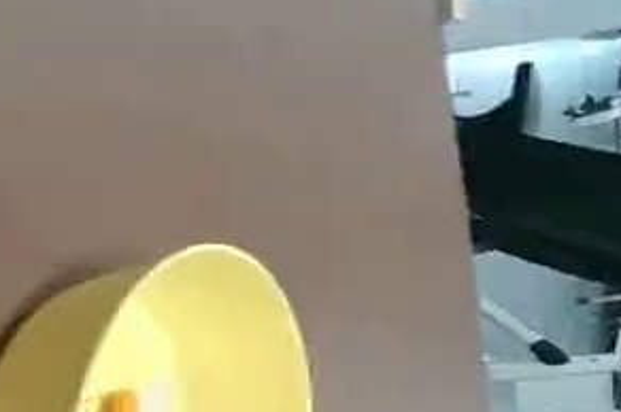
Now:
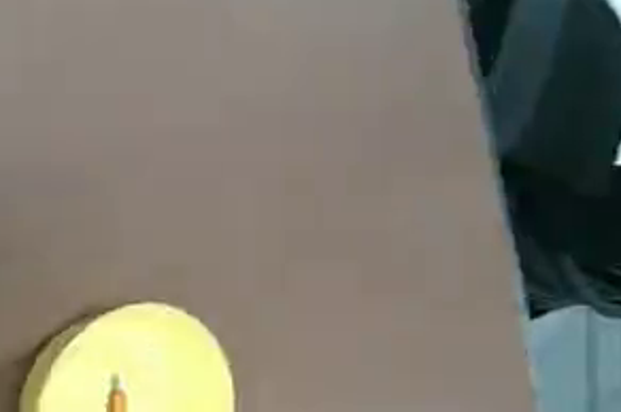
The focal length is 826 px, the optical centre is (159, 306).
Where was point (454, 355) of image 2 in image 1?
[428, 302]
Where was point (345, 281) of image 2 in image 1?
[343, 208]
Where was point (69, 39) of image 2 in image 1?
out of view
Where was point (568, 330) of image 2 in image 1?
hidden
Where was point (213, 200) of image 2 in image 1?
[209, 78]
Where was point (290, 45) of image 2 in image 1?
out of view
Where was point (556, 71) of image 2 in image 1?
out of view
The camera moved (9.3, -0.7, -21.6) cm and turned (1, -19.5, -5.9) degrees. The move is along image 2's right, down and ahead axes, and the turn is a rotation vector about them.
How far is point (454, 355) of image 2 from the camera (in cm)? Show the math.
Match in image 1: (428, 302)
Lens distortion: small
Without the rotation = (428, 302) rotated by (-1, 19.5, 5.9) degrees = (791, 367)
Disparity in x = 791 - 454 = 337 px
Pixels from centre = 791 - 159 = 632 px
Depth = (focal length × move right - pixels from centre × move ahead) / disparity = (826 × 9.3 - 632 × (-21.6)) / 337 = (7681.8 - (-13651.2)) / 337 = 21333 / 337 = 63.3 cm
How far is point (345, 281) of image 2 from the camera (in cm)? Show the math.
Match in image 1: (343, 208)
Lens distortion: small
Without the rotation = (343, 208) rotated by (-1, 19.5, 5.9) degrees = (686, 247)
Disparity in x = 686 - 345 = 341 px
Pixels from centre = 686 - 159 = 527 px
Depth = (focal length × move right - pixels from centre × move ahead) / disparity = (826 × 9.3 - 527 × (-21.6)) / 341 = (7681.8 - (-11383.2)) / 341 = 19065 / 341 = 55.9 cm
